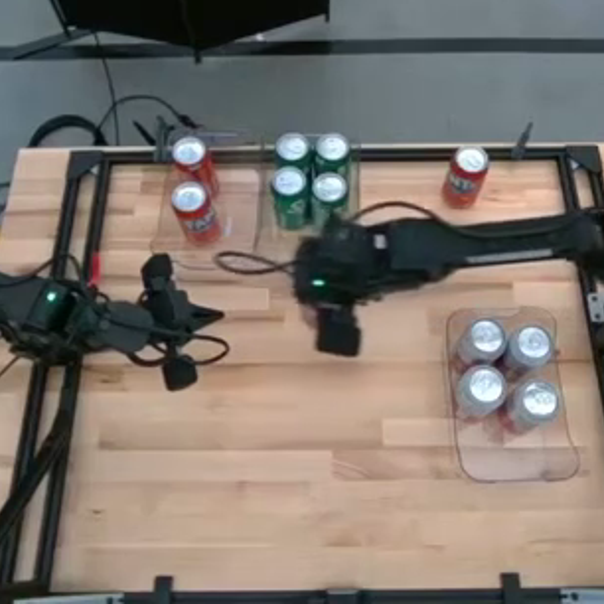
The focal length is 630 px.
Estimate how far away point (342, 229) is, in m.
0.87
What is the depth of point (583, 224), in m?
0.66
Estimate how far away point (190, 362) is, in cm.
84.2
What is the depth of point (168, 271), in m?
0.88
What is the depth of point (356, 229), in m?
0.88
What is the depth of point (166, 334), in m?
0.83
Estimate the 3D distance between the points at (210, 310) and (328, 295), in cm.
19.8
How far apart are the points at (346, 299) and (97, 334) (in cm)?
30.8
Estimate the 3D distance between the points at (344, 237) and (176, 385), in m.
0.30
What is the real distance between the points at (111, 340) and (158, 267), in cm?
16.5
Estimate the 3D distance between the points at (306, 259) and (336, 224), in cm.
15.1
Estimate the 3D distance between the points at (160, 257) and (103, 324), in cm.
16.8
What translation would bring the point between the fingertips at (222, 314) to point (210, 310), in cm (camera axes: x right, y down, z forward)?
-1.4, -0.8, -1.8
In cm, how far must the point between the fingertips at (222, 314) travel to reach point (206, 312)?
3.1
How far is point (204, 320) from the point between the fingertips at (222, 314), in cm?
3.8
